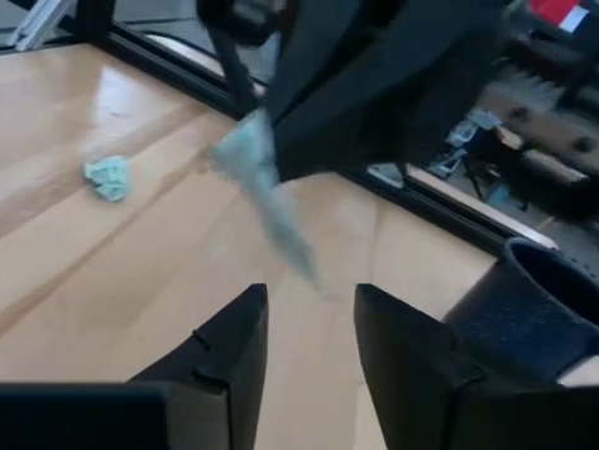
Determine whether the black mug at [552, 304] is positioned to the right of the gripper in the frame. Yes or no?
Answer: Yes.
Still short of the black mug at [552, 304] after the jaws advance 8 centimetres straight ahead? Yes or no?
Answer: Yes.
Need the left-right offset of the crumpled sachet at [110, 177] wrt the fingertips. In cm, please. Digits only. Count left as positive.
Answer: +13.2
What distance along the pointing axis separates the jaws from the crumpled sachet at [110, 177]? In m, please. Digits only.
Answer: 0.208
